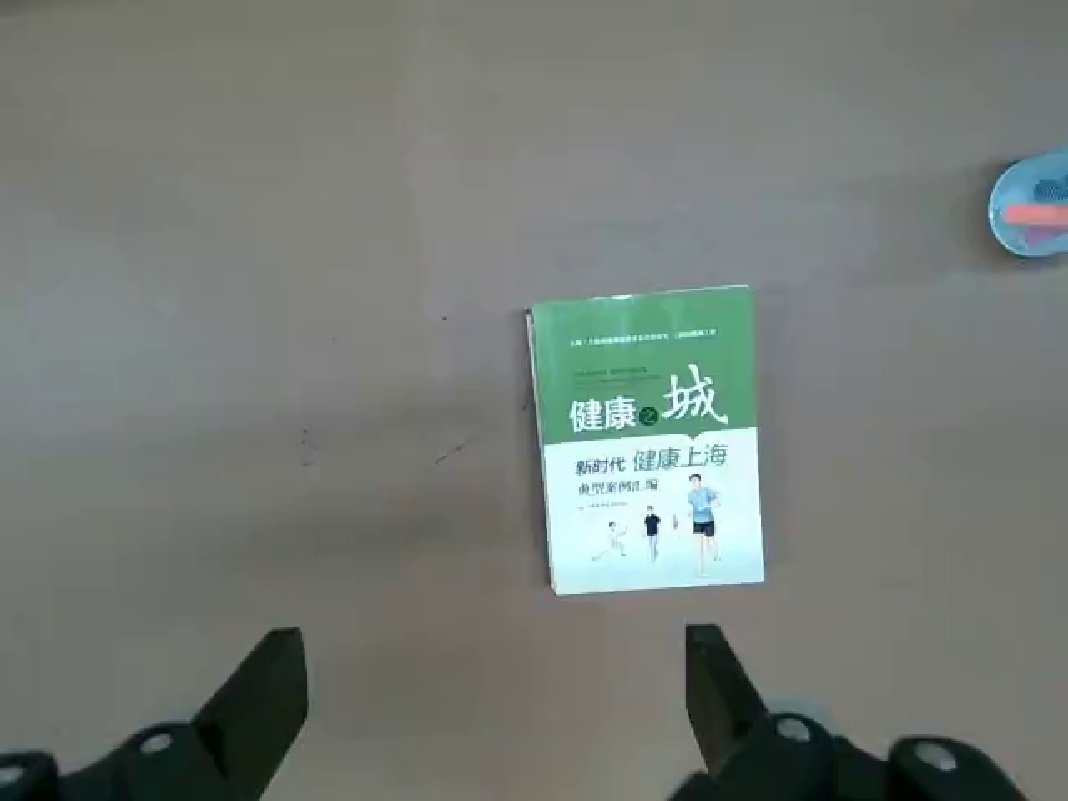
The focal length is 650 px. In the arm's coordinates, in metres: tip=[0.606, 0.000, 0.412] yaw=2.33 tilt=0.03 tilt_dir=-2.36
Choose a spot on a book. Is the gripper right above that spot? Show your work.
Book: at (643, 376)
Spot straight below the gripper: (528, 426)
Gap right in the picture: about 0.092 m
Gap up in the picture: about 0.044 m
Picture right, in the arm's axes = (cos(yaw), sin(yaw)) = (cos(2.33), sin(2.33)) = (-0.688, 0.725)
Picture up, in the arm's axes = (-sin(yaw), cos(yaw)) = (-0.725, -0.688)
Move = gap right * picture right + gap up * picture up = 0.092 * (-0.688, 0.725) + 0.044 * (-0.725, -0.688) = (-0.095, 0.036) m
New position = tip + move = (0.606, 0.000) + (-0.095, 0.036) = (0.511, 0.036) m
Length of the move = sqrt((-0.095)^2 + 0.036^2) = 0.102 m
Lined up (within 0.02 m)? 0.102 >= 0.02, so no
